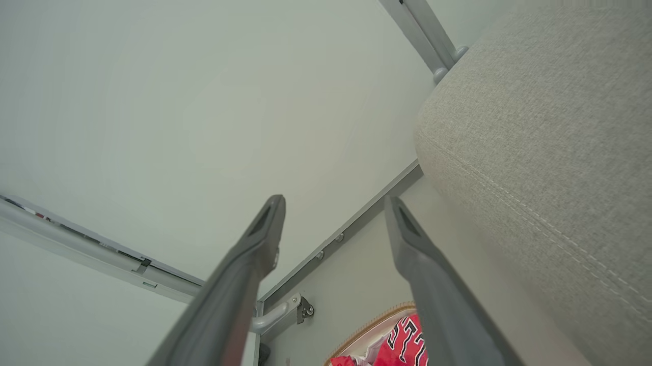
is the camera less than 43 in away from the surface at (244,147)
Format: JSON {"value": true}
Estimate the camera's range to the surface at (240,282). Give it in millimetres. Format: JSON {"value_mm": 71}
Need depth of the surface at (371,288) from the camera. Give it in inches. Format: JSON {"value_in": 26.9}
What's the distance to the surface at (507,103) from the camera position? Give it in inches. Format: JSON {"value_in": 9.7}
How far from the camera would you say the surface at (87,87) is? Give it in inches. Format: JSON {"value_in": 20.4}
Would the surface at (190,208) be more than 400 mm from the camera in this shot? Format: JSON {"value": true}
